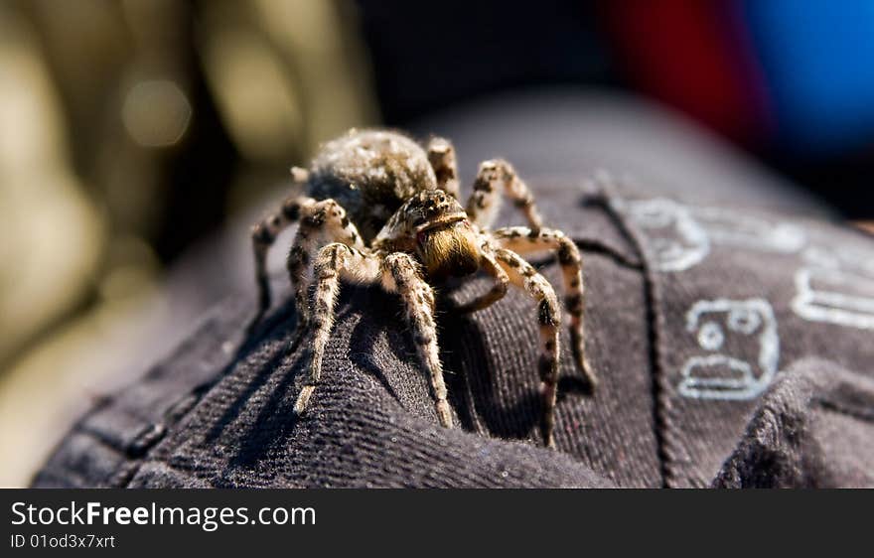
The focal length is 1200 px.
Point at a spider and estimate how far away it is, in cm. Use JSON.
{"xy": [416, 248], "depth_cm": 16.0}
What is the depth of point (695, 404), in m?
0.154
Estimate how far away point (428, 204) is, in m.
0.160
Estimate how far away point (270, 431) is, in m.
0.136
